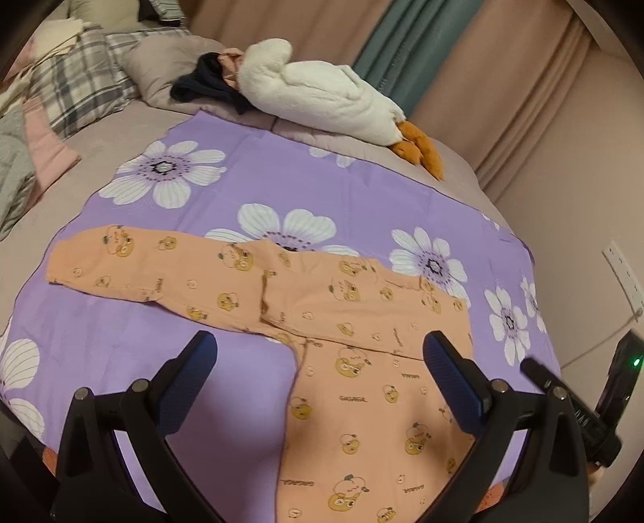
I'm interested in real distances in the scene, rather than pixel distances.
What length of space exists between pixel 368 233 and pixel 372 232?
0.011m

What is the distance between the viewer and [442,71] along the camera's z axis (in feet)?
3.058

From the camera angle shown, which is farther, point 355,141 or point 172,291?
point 355,141

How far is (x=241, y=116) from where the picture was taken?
562 millimetres

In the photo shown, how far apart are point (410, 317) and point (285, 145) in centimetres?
49.9

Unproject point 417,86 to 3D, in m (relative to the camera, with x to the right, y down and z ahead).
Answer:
(0.526, -0.977, 1.035)

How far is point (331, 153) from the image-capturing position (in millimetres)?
612

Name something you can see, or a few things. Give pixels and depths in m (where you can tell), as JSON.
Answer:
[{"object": "plush goose", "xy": [322, 97], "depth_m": 0.504}, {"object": "bed", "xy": [121, 133]}]

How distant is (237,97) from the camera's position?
512mm

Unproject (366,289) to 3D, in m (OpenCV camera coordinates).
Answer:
(0.066, 0.040, 0.374)

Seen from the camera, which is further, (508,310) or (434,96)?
(434,96)

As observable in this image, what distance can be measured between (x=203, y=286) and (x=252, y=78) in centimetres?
50.0

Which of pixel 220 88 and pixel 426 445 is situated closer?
pixel 426 445

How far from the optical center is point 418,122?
45.93 inches

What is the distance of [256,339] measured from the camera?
0.259 meters

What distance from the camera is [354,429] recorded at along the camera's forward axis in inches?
8.79

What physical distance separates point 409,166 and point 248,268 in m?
0.599

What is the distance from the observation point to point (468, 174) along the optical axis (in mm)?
1108
